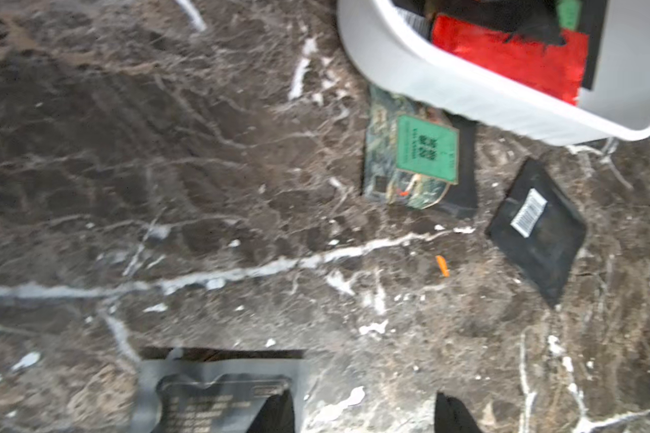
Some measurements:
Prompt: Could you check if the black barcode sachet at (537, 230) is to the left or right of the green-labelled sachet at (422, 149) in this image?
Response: right

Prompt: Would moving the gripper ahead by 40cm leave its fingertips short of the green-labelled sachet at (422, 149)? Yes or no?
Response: no

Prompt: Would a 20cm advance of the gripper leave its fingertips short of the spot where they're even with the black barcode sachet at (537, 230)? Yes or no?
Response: no

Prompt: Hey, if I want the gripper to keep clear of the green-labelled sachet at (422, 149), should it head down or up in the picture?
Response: down

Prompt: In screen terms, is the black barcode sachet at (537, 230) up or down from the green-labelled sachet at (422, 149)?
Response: down

